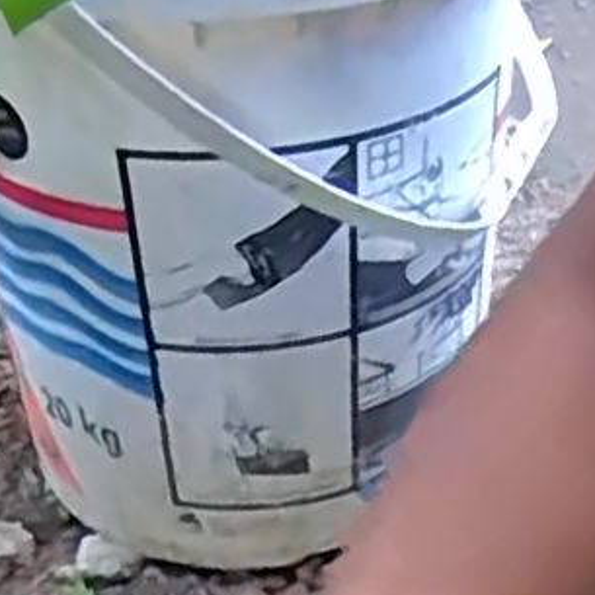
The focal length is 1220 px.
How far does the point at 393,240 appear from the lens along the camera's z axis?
54.5 cm

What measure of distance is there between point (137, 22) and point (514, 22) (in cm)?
19.5

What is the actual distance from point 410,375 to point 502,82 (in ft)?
0.49

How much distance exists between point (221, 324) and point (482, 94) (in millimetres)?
157

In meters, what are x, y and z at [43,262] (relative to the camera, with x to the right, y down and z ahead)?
(-0.117, -0.016, 0.564)

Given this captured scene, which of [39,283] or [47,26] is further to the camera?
[39,283]

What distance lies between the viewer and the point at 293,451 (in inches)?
23.58

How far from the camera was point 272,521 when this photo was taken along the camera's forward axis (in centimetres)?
62.4

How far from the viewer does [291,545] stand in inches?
25.14

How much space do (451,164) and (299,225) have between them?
0.08m

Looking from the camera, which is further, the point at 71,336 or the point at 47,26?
the point at 71,336

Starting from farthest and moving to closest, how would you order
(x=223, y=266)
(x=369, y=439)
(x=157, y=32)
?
(x=369, y=439)
(x=223, y=266)
(x=157, y=32)

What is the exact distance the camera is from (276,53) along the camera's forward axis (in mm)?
477

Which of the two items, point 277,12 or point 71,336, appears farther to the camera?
point 71,336

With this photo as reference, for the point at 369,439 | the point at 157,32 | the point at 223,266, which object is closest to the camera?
the point at 157,32

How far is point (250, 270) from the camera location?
529 millimetres

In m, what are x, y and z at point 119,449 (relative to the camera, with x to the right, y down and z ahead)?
(-0.088, 0.075, 0.606)

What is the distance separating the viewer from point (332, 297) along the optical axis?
547mm

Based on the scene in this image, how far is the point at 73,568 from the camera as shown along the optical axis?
2.137 feet

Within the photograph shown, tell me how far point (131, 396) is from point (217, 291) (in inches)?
3.10

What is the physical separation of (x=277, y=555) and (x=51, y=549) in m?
0.13

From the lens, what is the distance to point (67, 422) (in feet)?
2.05

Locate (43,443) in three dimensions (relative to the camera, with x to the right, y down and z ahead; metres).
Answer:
(-0.139, 0.080, 0.672)
